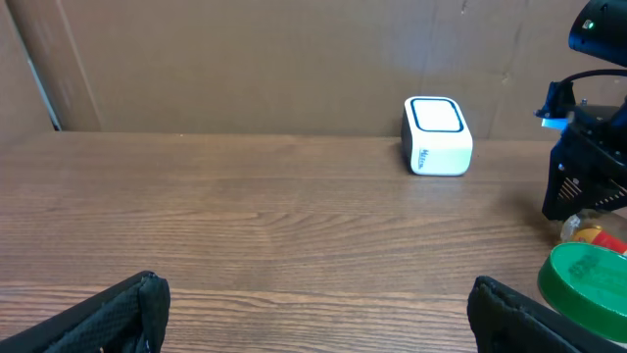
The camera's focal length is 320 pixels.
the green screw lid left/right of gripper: Right.
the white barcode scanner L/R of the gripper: Right.
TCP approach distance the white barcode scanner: 37.9cm.
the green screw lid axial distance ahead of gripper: 9.2cm.
